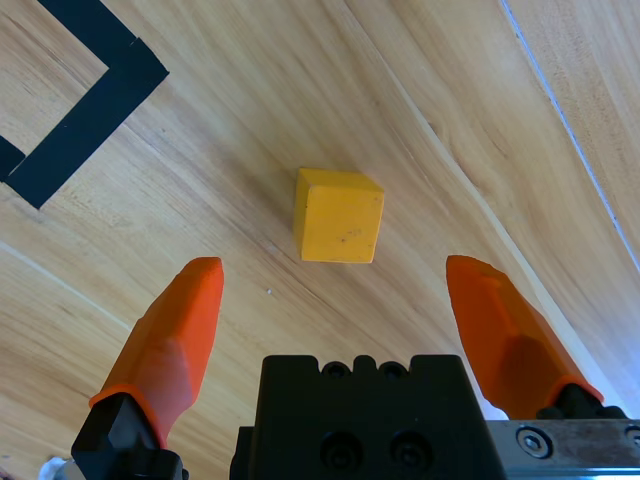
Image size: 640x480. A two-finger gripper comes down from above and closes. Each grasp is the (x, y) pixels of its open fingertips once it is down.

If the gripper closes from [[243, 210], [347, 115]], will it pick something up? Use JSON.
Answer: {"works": false, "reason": "slips"}

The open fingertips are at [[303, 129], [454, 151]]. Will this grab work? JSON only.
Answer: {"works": false, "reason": "misses"}

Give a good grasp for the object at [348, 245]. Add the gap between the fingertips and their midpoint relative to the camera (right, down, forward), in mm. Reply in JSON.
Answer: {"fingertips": [[279, 249], [383, 166]], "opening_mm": 77, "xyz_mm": [6, -22, 227]}

